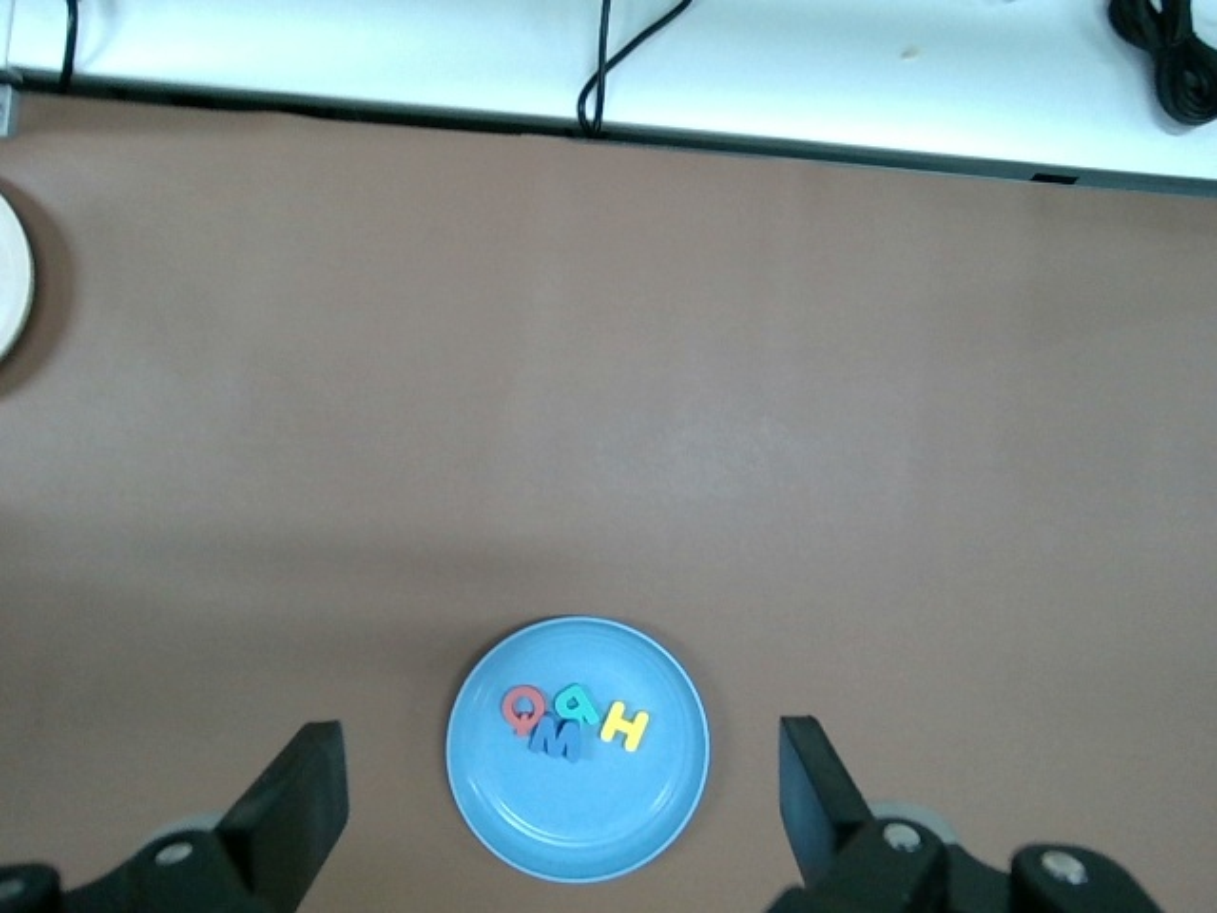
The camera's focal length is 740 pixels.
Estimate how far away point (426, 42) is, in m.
0.604
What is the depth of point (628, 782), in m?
0.567
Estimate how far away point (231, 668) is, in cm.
57.0
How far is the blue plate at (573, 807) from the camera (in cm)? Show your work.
True size ≈ 19.6 cm
Opposite edges: (447, 749), (708, 749)
Size in the image = 708 − 447 = 261 px
Depth = focal length × true size / size in the image = 740 × 19.6 / 261 = 55.6 cm
